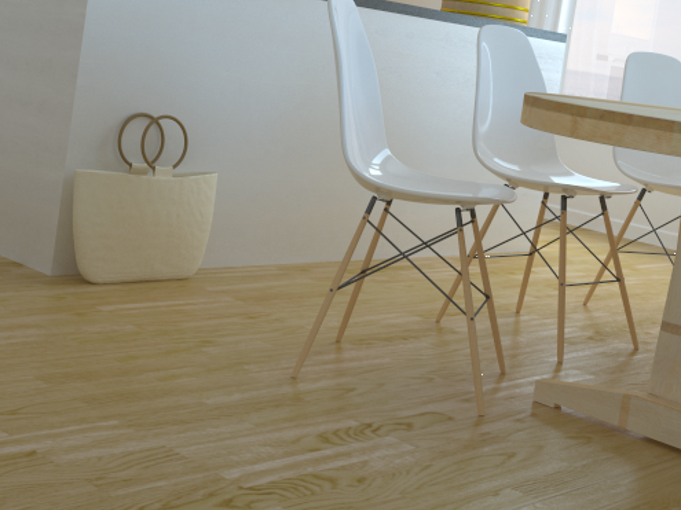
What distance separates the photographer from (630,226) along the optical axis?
20.0 feet

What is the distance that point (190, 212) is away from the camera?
3.69 metres

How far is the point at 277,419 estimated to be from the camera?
2.56m

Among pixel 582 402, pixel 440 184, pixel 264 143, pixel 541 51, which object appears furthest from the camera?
pixel 541 51

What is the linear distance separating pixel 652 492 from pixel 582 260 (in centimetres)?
285

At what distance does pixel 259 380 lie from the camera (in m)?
2.82

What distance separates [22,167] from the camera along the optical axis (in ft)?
12.0

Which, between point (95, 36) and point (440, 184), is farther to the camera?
point (95, 36)

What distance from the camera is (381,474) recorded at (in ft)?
7.63

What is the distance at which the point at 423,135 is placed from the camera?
15.1 feet

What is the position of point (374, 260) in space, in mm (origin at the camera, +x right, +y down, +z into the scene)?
(127, 18, 4525)

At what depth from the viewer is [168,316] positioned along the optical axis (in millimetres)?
3282

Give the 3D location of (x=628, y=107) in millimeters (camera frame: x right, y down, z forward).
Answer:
(639, -324, 2663)

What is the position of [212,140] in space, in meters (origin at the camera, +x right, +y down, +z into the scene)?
(-0.41, -0.36, 3.87)

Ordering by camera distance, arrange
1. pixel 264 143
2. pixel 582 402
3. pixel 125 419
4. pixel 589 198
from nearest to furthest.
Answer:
pixel 125 419 < pixel 582 402 < pixel 264 143 < pixel 589 198

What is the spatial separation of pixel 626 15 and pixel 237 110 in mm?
3002

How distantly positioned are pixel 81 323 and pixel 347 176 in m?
1.48

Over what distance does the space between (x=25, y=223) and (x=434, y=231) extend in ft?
5.58

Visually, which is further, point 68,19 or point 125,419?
point 68,19

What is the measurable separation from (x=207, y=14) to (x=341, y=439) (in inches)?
67.5

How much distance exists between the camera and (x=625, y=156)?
412cm

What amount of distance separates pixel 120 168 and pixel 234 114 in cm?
45

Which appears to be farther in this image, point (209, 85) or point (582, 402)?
point (209, 85)
